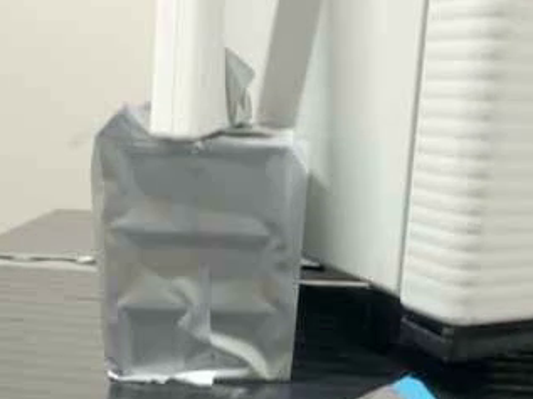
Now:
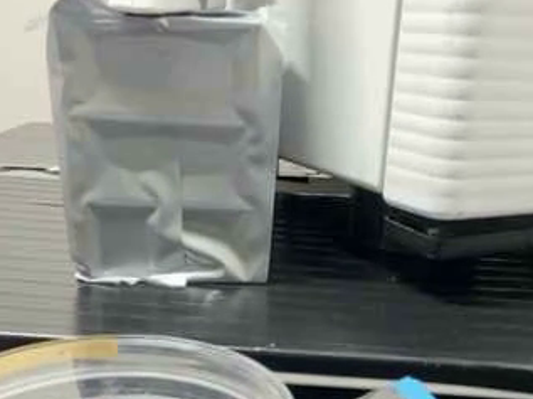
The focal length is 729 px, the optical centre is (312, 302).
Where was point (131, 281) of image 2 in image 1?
[161, 380]
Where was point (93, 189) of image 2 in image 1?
[128, 294]
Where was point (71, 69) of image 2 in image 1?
[112, 187]
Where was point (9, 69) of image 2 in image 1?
[40, 158]
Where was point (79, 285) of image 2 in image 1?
[111, 383]
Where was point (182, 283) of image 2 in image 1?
[209, 382]
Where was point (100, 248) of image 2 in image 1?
[132, 348]
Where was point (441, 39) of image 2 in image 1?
[452, 162]
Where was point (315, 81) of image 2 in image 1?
[335, 190]
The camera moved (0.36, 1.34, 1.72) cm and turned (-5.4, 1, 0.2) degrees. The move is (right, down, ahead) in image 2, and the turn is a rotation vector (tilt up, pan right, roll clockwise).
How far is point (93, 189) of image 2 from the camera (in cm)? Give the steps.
In image 1: (128, 294)
Lens distortion: small
Without the rotation = (128, 294) rotated by (5.4, -1, -0.2) degrees = (113, 225)
Parallax in y = 225 - 189 = 36 px
Pixels from centre = 225 - 302 = -77 px
Depth = (focal length * move down - pixels from centre * move ahead) / parallax = (729 * 1.34 - (-77) * 1.72) / 36 = (976.86 - (-132.44)) / 36 = 1109.3 / 36 = 30.8 cm
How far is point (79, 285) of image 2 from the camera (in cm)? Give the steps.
In image 1: (111, 383)
Lens distortion: small
Without the rotation = (111, 383) rotated by (5.4, -1, -0.2) degrees = (99, 315)
Parallax in y = 315 - 285 = 30 px
Pixels from centre = 315 - 302 = 13 px
Depth = (focal length * move down - pixels from centre * move ahead) / parallax = (729 * 1.34 - 13 * 1.72) / 30 = (976.86 - 22.36) / 30 = 954.5 / 30 = 31.8 cm
